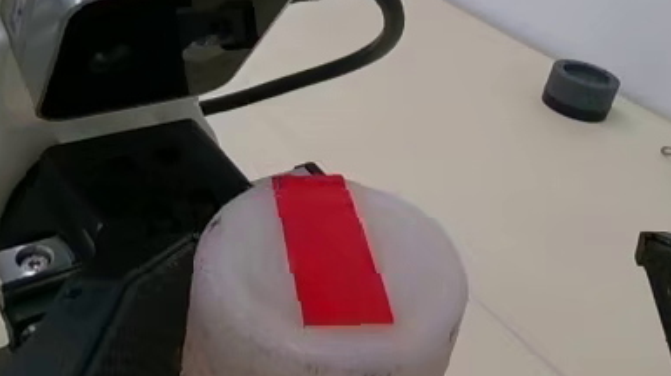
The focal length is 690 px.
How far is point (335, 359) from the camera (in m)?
0.092
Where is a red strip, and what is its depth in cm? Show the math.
Location: (338, 284)
Edge pixels: (289, 262), (367, 241)
Apparent size = √((367 − 289)² + (262 − 241)²) = 81 px
Physical size ≈ 1.3 cm
Distance = focal length × physical size / apparent size = 690 × 1.3 / 81 = 11.1 cm
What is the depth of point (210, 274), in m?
0.100
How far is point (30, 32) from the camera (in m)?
0.117
